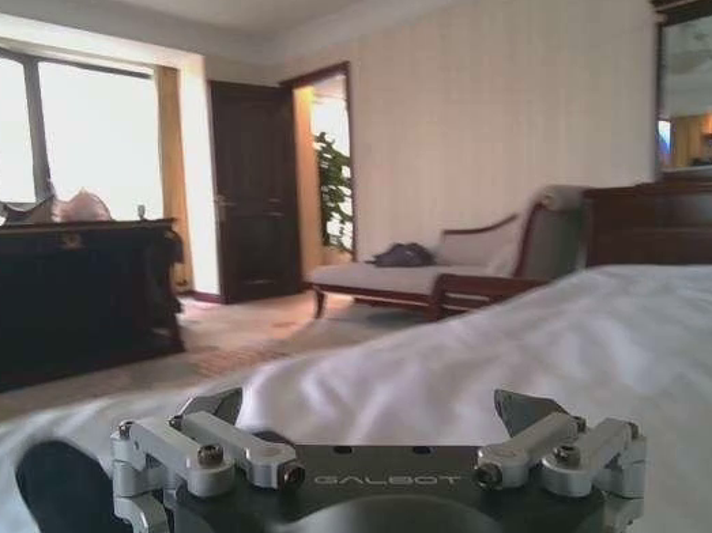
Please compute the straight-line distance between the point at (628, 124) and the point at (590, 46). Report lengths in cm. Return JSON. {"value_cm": 53}
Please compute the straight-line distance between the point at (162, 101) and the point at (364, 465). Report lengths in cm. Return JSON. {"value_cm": 525}
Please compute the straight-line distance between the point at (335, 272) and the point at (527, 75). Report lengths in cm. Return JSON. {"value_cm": 186}
